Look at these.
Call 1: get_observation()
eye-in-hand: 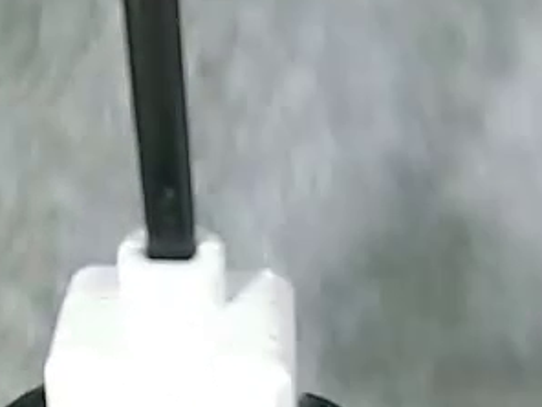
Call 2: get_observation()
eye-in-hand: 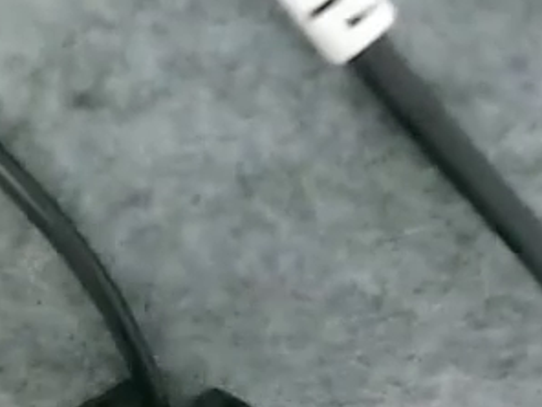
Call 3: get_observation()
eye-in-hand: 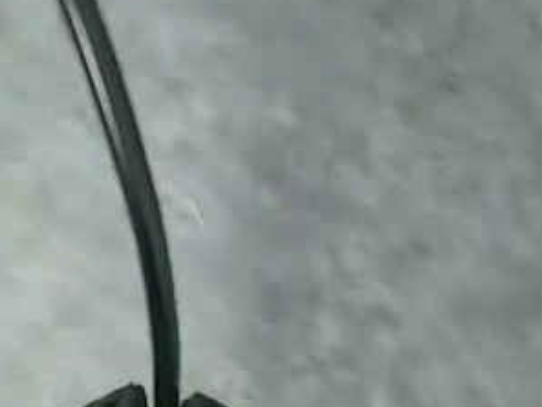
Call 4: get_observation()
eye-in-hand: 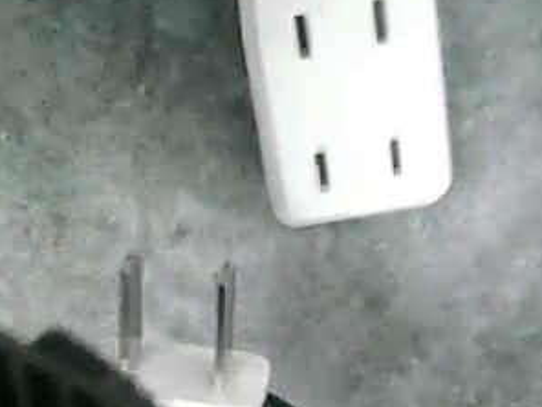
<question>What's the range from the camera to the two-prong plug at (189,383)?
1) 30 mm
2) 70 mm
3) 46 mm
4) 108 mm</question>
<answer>4</answer>
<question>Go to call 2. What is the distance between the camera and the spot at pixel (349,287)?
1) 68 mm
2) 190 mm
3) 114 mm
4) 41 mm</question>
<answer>3</answer>
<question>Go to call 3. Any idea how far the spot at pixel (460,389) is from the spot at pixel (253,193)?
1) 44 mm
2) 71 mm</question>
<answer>2</answer>
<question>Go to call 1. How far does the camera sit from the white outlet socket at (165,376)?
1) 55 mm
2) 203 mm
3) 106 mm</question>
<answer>3</answer>
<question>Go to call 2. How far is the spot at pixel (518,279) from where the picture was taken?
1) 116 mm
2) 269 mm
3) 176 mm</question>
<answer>1</answer>
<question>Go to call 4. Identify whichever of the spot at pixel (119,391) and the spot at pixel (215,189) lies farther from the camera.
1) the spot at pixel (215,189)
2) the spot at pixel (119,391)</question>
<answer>1</answer>
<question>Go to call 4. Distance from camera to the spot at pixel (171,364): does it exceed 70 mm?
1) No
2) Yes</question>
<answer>2</answer>
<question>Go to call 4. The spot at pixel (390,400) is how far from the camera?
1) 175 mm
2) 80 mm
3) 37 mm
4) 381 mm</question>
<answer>1</answer>
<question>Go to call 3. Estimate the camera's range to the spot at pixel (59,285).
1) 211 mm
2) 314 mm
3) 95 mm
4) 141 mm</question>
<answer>1</answer>
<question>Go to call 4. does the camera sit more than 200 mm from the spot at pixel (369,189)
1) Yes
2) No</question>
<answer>2</answer>
